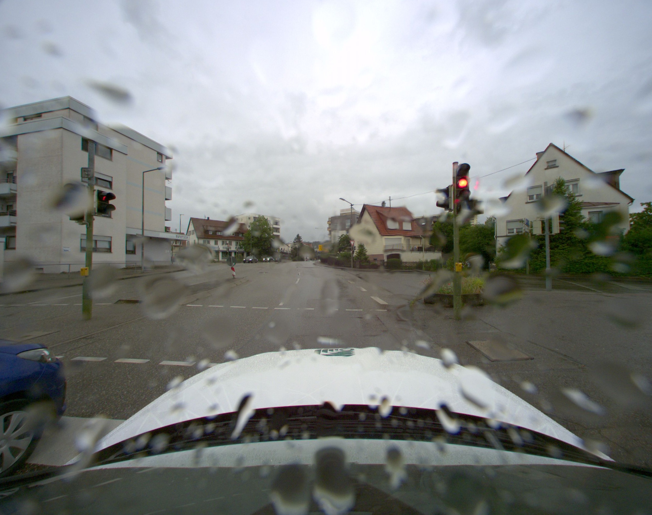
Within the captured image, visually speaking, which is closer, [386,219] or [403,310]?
[403,310]

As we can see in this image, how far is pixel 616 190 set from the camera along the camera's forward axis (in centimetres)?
1848

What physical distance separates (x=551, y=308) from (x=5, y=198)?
38753 mm

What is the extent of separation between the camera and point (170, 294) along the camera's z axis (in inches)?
341

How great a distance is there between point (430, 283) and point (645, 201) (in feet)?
107

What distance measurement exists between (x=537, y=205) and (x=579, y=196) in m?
2.68

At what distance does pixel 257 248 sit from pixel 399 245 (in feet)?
162

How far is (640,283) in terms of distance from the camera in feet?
44.4

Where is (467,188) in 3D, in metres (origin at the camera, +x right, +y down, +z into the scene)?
(2.96, -1.44, 5.26)

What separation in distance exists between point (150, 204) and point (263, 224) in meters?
43.6

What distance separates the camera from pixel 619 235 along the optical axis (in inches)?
663

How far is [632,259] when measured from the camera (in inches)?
633

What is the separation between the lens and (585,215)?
17.7 meters

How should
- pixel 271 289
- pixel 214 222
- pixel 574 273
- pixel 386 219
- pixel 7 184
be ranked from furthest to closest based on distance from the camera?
pixel 214 222 > pixel 386 219 > pixel 7 184 > pixel 574 273 > pixel 271 289

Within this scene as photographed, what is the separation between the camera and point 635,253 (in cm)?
1625

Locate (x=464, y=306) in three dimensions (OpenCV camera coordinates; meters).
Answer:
(3.58, 1.34, 6.54)

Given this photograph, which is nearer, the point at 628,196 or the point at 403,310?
the point at 403,310

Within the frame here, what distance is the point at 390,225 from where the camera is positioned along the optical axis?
33.9m

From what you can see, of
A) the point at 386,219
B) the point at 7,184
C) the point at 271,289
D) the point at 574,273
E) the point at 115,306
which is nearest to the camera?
the point at 115,306

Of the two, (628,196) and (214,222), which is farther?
(214,222)

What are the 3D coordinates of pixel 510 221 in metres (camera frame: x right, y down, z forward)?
(16.93, -3.25, 22.96)

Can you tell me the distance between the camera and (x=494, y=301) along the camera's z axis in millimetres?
7115

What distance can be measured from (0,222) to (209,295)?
26472 mm
